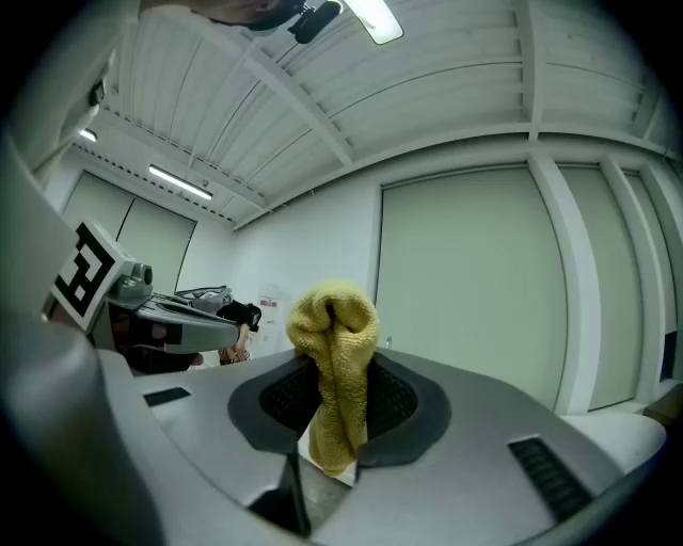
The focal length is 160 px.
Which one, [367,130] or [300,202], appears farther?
[300,202]

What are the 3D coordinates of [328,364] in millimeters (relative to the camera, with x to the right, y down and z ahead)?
(-8, 54, 87)

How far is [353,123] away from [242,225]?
3.704m

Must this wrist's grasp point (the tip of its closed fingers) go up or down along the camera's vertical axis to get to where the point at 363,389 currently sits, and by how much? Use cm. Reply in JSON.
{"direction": "down", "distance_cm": 2.0}

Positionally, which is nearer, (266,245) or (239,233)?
(266,245)

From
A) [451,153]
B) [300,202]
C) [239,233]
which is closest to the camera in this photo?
[451,153]

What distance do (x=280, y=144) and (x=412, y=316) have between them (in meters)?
2.445

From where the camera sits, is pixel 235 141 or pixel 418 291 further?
pixel 235 141

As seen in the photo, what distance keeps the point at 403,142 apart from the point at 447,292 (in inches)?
59.32

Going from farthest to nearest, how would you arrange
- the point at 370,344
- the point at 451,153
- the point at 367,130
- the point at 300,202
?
the point at 300,202 → the point at 367,130 → the point at 451,153 → the point at 370,344

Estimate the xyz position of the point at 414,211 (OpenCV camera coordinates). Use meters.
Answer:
(0.721, -0.600, 1.480)

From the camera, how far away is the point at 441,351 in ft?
3.435

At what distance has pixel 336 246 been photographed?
5.626 feet

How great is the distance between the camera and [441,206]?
4.379 feet

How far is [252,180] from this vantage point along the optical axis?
2322 mm

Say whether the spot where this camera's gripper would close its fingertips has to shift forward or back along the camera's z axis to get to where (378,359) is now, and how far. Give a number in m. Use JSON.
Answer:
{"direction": "back", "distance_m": 0.020}

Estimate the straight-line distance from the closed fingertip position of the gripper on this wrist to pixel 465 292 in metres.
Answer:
1.357

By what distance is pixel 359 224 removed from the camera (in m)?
1.624

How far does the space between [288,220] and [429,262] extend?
2157 mm

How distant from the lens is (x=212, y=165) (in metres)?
1.955

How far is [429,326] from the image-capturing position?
3.775 ft

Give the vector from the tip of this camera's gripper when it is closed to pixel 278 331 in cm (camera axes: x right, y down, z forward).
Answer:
(-80.2, 69.5, 177.6)

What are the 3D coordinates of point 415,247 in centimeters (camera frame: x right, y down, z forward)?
(66.7, -21.7, 138.8)

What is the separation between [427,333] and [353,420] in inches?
51.64

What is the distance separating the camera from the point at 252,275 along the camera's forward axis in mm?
2739

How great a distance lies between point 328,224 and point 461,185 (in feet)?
4.950

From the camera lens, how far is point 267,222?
2.981 meters
